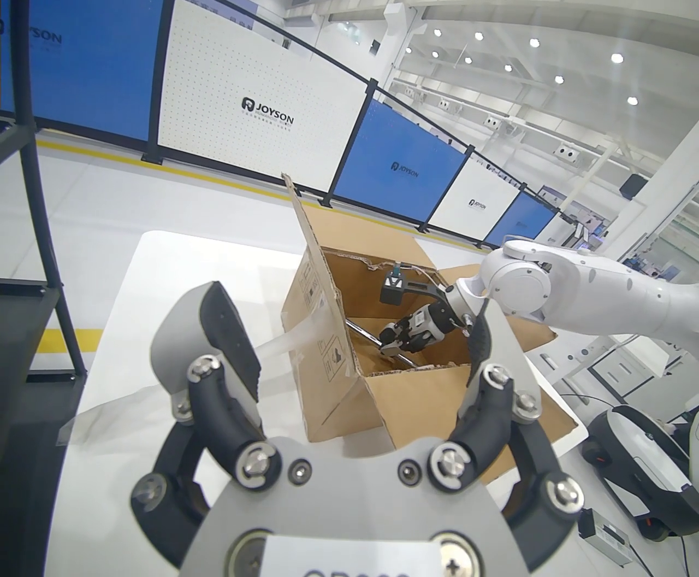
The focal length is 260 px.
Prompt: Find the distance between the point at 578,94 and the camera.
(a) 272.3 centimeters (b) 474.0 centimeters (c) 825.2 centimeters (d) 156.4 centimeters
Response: (b) 474.0 centimeters

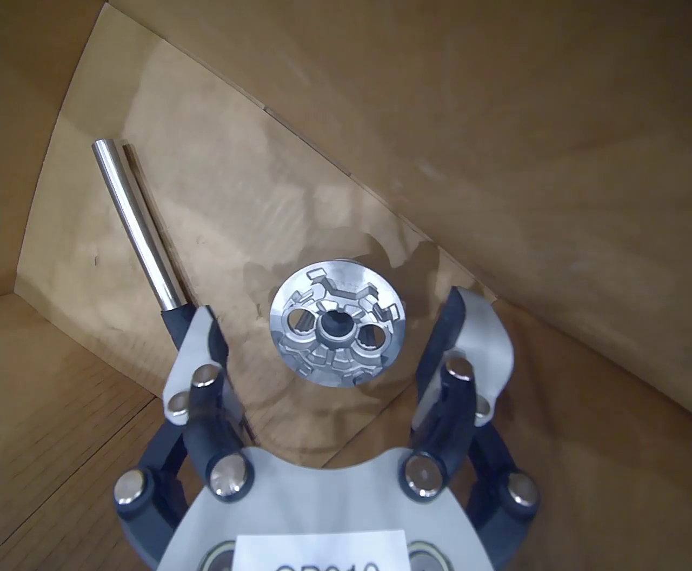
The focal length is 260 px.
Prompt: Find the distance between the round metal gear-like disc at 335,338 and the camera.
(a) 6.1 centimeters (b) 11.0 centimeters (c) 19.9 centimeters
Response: (b) 11.0 centimeters

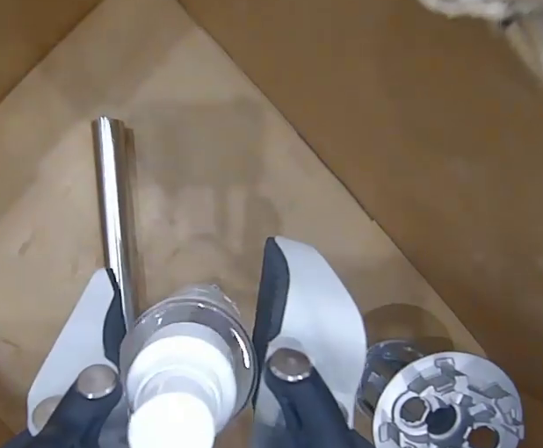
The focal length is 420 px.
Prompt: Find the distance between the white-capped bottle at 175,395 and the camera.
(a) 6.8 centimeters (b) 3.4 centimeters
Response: (a) 6.8 centimeters

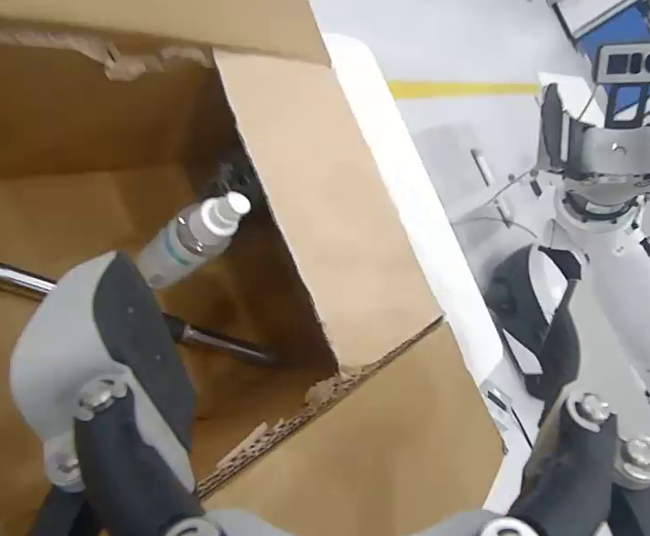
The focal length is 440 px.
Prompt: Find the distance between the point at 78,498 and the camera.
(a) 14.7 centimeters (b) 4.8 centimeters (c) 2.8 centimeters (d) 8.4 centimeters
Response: (d) 8.4 centimeters

